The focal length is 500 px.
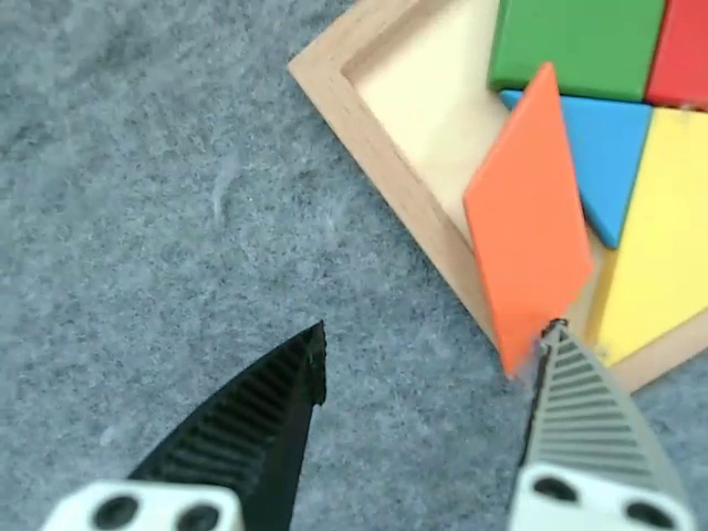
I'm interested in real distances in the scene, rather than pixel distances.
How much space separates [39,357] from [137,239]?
5.2 centimetres

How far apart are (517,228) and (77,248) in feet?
0.41

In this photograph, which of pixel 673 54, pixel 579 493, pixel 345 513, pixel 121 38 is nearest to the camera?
pixel 579 493

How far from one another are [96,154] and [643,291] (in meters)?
0.15

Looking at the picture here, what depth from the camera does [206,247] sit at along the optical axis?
14.5cm

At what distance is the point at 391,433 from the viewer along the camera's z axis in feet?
0.50

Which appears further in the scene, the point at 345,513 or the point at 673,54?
the point at 345,513

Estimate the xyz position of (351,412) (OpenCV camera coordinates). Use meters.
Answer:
(-0.001, 0.044, 0.151)

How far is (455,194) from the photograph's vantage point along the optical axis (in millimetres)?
132

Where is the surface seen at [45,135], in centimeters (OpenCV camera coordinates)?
(-8.8, -3.7, 14.3)

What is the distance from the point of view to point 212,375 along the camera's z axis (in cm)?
15.4

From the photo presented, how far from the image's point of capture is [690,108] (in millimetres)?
116

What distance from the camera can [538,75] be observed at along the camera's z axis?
0.11 meters

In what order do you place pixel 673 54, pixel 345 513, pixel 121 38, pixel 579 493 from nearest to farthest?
pixel 579 493
pixel 673 54
pixel 121 38
pixel 345 513

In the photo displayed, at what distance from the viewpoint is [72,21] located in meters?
0.13

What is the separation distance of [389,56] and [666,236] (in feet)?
0.27

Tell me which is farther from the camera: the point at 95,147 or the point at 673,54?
the point at 95,147

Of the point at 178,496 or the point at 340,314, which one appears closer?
the point at 178,496

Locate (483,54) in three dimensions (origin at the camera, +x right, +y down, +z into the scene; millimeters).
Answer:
(32, -52, 123)

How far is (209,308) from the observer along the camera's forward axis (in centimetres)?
14.9

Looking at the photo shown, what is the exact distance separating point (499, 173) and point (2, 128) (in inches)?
5.45

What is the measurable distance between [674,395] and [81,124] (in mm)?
182

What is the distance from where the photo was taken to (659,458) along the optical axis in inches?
3.14
